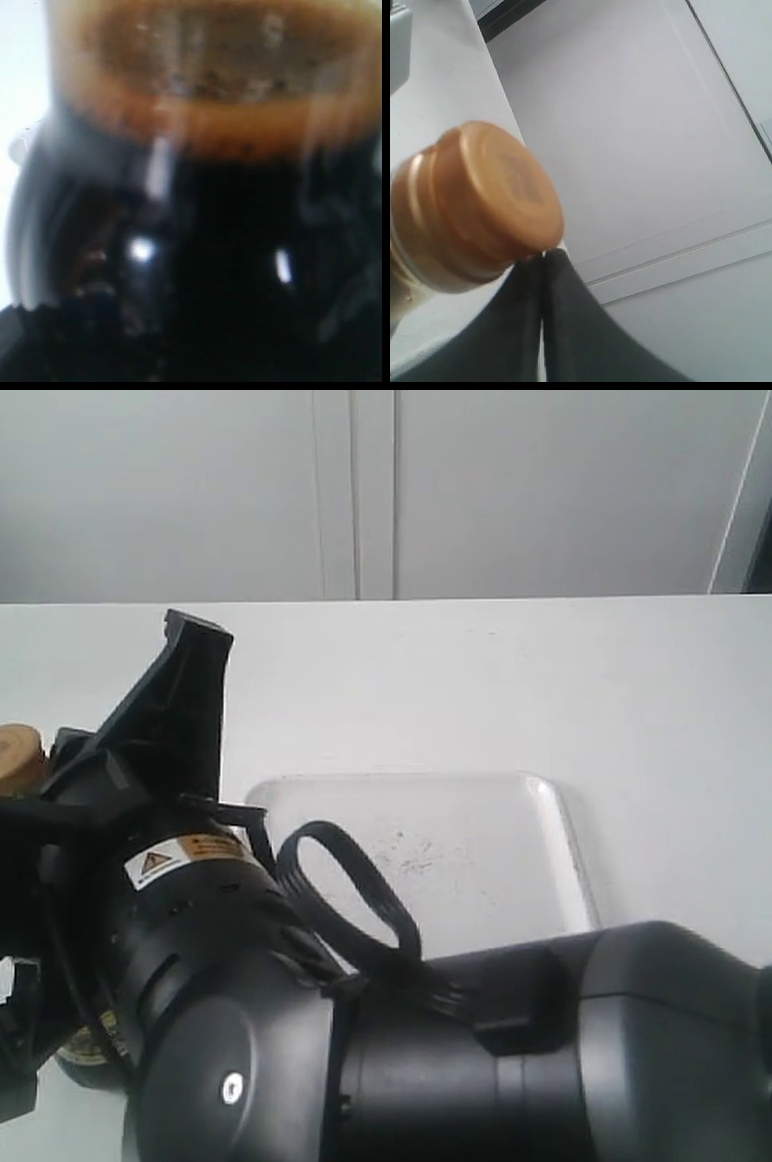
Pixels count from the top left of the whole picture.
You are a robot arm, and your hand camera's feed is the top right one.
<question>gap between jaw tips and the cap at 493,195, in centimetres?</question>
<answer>Roughly 4.0 cm.</answer>
